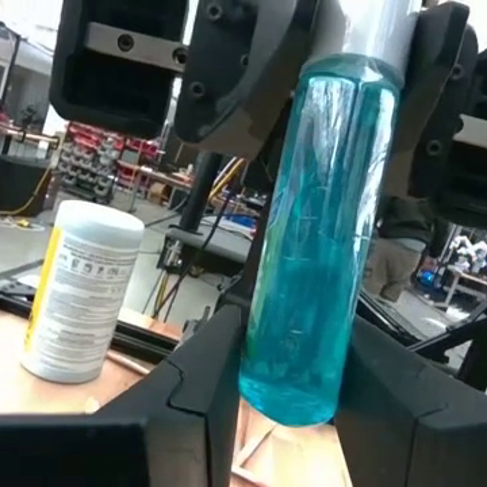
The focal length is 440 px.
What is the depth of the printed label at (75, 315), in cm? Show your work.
True size ≈ 15.5 cm
Edges: (61, 369), (95, 244)
Size in the image = √((95 − 61)² + (369 − 244)²) = 130 px
Distance from the camera = focal length × true size ÷ size in the image = 440 × 15.5 ÷ 130 = 52.5 cm
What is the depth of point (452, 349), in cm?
68.6
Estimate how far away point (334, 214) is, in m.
0.084
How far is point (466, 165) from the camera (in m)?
0.162
